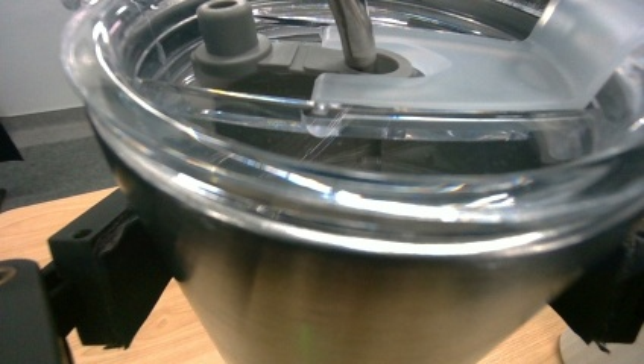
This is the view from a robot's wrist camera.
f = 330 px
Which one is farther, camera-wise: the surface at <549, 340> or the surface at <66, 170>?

the surface at <66, 170>

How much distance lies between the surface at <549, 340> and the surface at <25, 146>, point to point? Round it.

1.8 metres

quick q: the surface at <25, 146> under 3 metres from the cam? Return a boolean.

true

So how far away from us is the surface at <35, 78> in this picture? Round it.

1.4 metres

